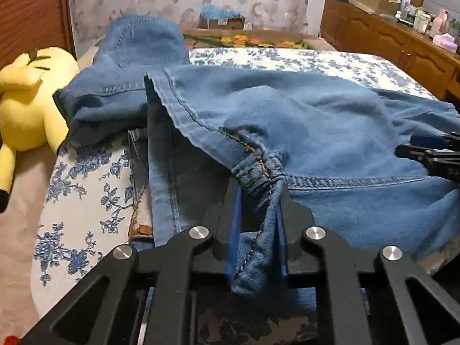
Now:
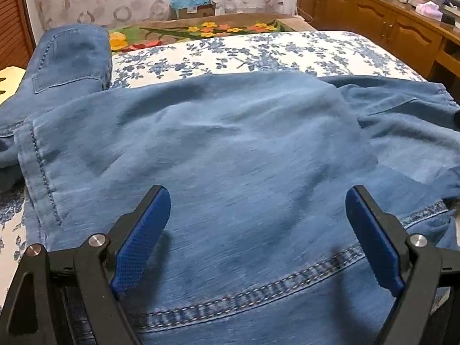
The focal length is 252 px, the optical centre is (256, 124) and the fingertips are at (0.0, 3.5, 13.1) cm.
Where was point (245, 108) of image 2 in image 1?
[319, 97]
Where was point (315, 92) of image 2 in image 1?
[365, 95]
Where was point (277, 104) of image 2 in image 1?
[339, 99]
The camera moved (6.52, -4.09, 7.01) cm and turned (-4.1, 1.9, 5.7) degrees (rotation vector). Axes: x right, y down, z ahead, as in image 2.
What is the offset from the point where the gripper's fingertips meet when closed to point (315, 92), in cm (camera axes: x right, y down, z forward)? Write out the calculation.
Same point in image 1: (365, 95)
Lens distortion: too large to triangulate
Depth ≈ 21.6 cm
Right of the camera ≈ 5.2 cm
Down from the camera ≈ -2.8 cm
From the fingertips = (right, down, depth) − fingertips = (5.2, -2.8, 21.6) − (0.0, 3.5, 13.1) = (5.2, -6.3, 8.5) cm
Between the fingers? no
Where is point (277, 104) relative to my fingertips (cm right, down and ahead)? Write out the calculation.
Same point in image 1: (339, 99)
Lens distortion: too large to triangulate
Depth ≈ 20.1 cm
Right of the camera = (x − centre x) × depth / focal length = (277 − 256) × 20.1 / 252 = 1.7 cm
Down from the camera = (y − centre y) × depth / focal length = (104 − 124) × 20.1 / 252 = -1.6 cm
From the fingertips = (right, down, depth) − fingertips = (1.7, -1.6, 20.1) − (0.0, 3.5, 13.1) = (1.7, -5.1, 7.0) cm
Between the fingers? no
